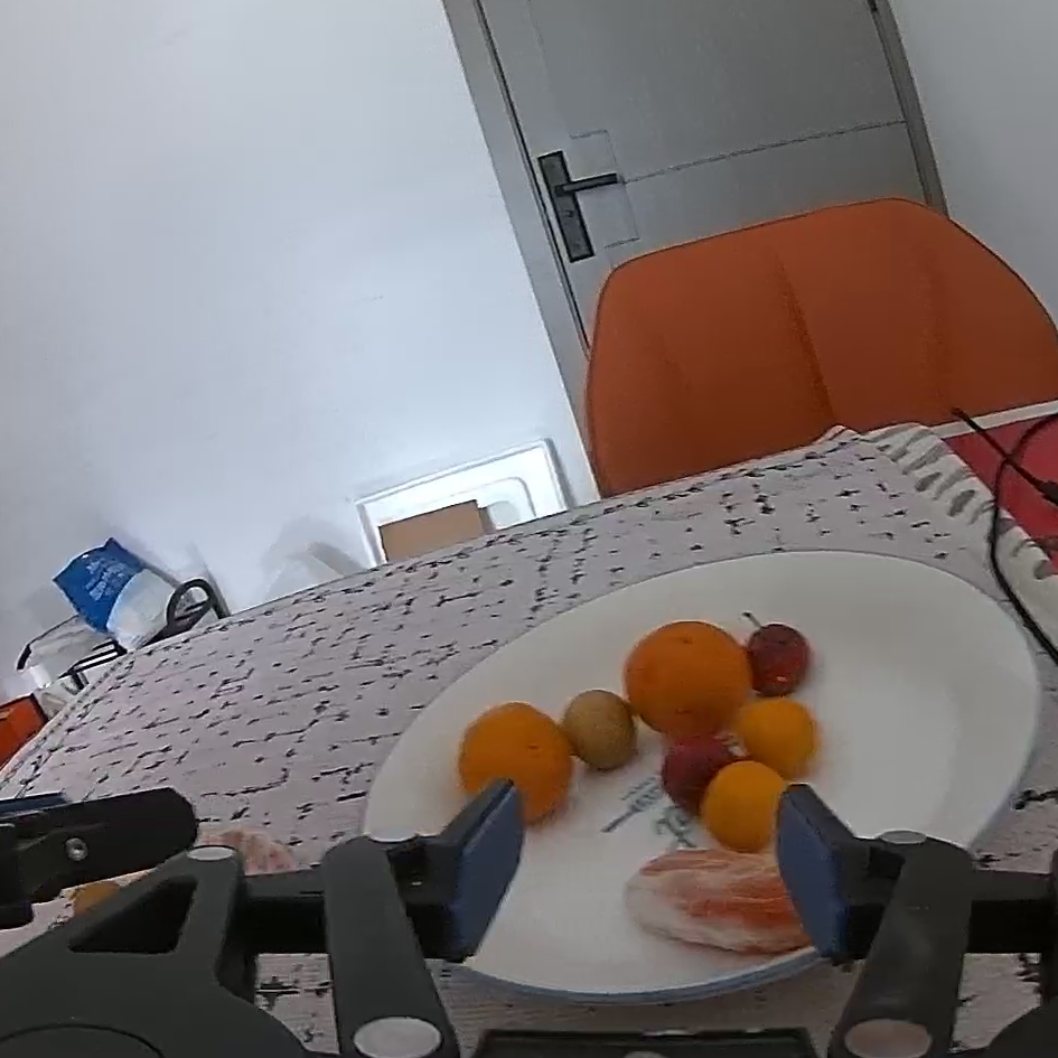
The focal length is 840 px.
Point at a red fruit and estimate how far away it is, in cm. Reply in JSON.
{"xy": [692, 761], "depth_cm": 24.2}
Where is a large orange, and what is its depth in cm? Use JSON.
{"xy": [686, 675], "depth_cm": 27.1}
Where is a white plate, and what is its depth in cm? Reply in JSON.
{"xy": [923, 691], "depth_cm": 25.0}
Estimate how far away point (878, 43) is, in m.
1.414
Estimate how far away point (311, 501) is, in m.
1.837
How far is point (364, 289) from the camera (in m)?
1.640
